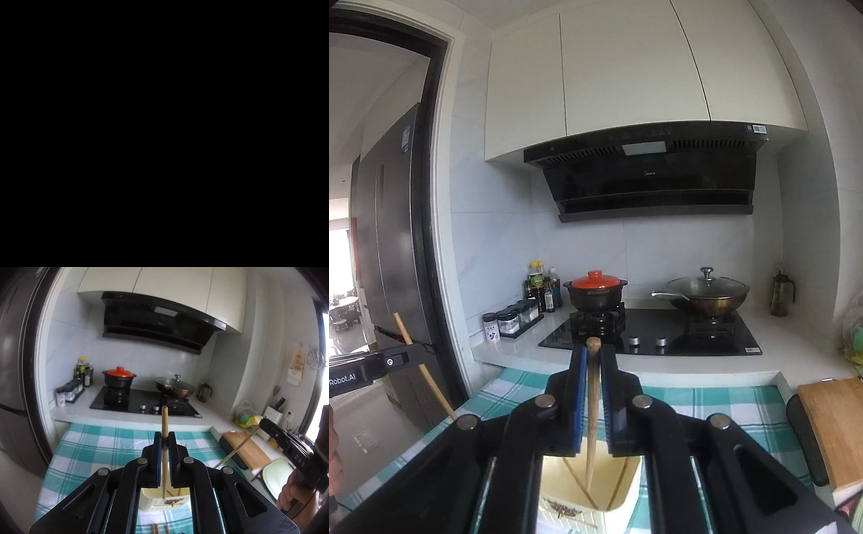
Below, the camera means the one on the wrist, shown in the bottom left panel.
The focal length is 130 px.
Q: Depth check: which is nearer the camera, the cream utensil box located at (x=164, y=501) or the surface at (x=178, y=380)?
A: the cream utensil box located at (x=164, y=501)
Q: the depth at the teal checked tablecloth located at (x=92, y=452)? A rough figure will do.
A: 46 cm
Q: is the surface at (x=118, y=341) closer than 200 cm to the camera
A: yes
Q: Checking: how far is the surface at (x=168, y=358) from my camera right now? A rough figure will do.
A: 114 cm
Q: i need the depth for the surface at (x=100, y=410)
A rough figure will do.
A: 68 cm
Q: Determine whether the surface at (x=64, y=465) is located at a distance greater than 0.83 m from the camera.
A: no
